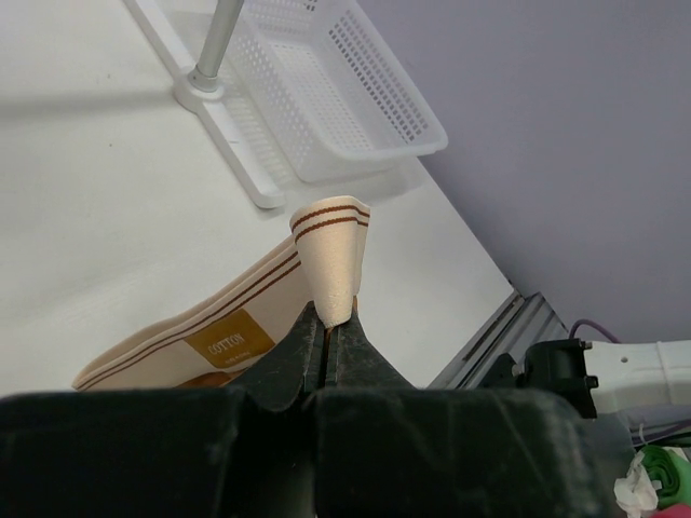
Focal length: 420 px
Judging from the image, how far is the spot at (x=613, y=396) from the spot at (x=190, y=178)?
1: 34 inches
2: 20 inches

2: 20 inches

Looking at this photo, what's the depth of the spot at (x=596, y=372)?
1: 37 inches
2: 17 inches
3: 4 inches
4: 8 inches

2: 17 inches

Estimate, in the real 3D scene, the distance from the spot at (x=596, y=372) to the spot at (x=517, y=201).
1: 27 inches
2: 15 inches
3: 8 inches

2: 15 inches

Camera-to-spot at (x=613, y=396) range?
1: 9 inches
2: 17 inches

2: 17 inches

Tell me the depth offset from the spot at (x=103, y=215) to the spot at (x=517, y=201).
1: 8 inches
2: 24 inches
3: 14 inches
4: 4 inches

3: 14 inches

